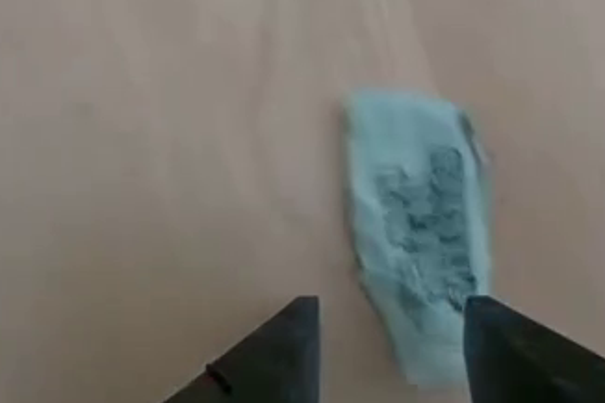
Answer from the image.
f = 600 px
### To point my fingers straight at the sachet, up or down in my image?
up

### how far left-right is the sachet relative to the hand
Answer in inches.
right by 0.3 inches

### how much further forward from fingertips to the sachet
Answer in inches.
0.6 inches

